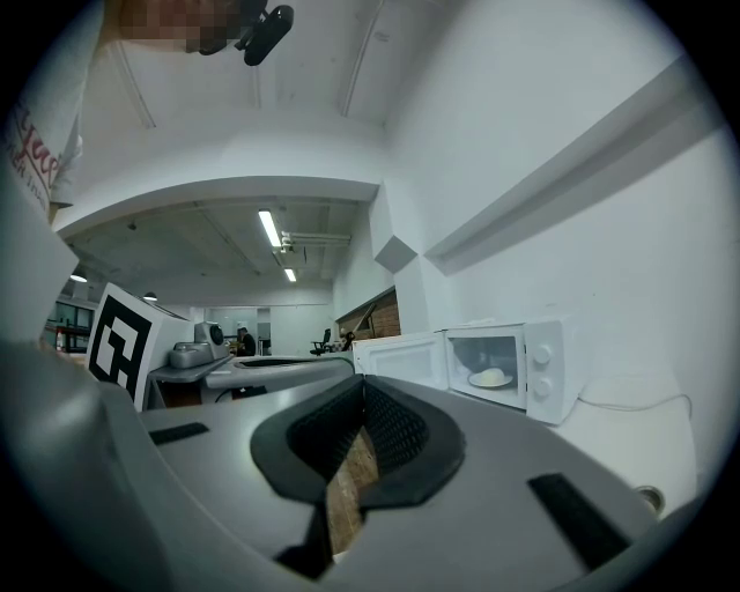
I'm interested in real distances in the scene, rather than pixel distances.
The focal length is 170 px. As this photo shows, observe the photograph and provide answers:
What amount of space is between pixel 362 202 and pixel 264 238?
2.830 meters

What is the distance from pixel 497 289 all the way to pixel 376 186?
116.7cm

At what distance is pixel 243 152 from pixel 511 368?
2217mm

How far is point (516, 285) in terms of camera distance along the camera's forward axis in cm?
65.4

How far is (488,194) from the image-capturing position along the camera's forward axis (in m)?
0.600

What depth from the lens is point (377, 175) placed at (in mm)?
1316

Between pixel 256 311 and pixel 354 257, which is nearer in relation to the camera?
pixel 354 257

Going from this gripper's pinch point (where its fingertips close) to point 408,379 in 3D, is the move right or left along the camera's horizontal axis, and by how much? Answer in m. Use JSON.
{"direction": "right", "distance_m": 0.154}

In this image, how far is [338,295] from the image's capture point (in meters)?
5.059

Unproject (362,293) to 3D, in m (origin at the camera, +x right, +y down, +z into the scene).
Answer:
(-0.102, 0.045, 2.690)

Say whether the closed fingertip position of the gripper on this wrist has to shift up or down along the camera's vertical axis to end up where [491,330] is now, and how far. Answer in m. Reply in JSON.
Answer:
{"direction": "down", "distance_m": 0.067}

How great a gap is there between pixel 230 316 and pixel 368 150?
6703mm

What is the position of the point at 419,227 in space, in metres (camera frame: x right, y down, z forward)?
(0.339, -0.428, 1.122)

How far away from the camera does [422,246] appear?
3.616 feet

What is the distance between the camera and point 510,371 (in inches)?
22.07

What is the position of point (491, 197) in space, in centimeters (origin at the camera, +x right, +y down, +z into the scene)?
(51.0, -38.6, 58.7)

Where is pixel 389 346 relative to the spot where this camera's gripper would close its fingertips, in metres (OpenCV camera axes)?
(0.078, 0.146, 0.492)

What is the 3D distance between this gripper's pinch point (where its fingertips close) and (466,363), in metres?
0.763

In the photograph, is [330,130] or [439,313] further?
[330,130]

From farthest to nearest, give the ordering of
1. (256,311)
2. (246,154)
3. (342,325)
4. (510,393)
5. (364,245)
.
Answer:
1. (256,311)
2. (342,325)
3. (364,245)
4. (246,154)
5. (510,393)

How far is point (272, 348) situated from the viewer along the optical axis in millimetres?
5192

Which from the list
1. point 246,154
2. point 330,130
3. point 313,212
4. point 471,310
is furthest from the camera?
point 313,212

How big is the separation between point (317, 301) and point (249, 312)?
2547 millimetres

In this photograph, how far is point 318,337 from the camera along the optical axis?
18.452ft

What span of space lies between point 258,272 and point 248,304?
1.193 meters

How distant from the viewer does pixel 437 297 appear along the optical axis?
3.463ft

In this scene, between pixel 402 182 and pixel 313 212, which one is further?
pixel 313 212
